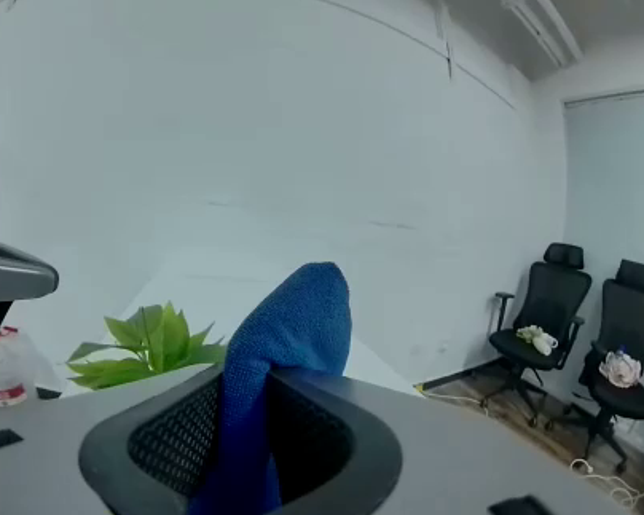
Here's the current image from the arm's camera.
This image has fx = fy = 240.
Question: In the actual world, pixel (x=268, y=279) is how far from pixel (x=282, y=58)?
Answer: 90.7 centimeters.

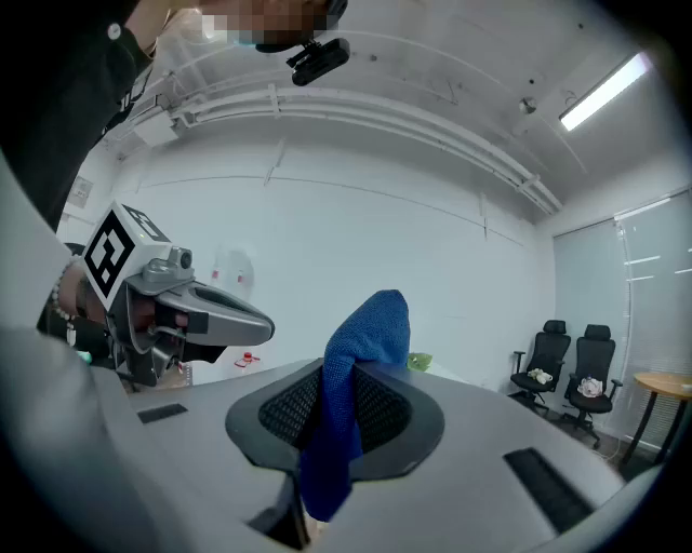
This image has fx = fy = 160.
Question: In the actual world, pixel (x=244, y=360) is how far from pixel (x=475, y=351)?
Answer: 209.2 centimeters.

